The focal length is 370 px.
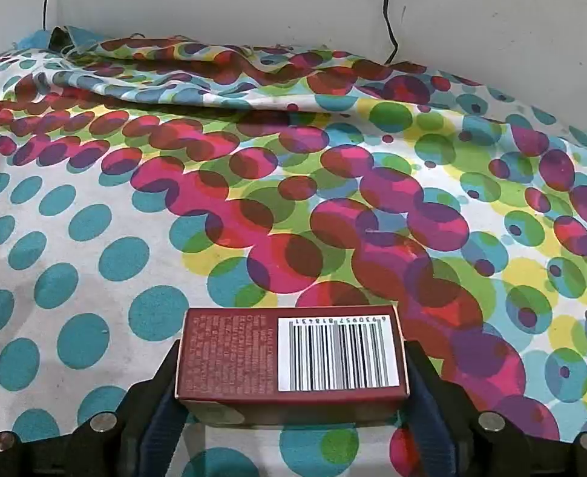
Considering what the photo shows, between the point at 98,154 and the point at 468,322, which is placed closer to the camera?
the point at 468,322

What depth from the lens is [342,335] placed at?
0.322 feet

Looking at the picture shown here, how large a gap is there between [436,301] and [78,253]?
15.8 centimetres

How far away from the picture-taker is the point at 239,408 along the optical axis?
90 millimetres

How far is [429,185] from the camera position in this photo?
18.0cm

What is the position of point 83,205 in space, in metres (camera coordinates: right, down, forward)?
(-0.110, -0.018, 0.173)

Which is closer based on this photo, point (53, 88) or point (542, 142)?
point (542, 142)

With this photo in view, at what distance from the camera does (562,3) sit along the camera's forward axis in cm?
17.5

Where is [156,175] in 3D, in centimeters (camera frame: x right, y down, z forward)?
(-7.2, -3.4, 18.6)

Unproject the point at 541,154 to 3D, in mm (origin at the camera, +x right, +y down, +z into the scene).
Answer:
(148, -52, 184)

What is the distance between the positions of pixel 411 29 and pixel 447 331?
23.0 cm

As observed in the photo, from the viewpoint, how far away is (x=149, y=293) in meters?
0.14

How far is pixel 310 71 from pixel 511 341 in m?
0.22

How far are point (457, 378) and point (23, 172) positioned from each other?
26.6cm

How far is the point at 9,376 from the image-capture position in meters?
0.11

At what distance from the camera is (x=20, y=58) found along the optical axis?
290 mm

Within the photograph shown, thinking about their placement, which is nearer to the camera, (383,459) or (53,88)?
(383,459)

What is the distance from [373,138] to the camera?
0.670ft

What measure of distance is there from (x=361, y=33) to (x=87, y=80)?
22.0 centimetres

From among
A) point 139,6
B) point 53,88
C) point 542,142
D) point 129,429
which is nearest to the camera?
point 129,429

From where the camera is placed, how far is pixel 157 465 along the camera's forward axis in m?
0.07

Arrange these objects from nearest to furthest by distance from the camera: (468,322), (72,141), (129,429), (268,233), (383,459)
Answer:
(129,429)
(383,459)
(468,322)
(268,233)
(72,141)

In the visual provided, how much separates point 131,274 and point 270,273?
5.9 centimetres
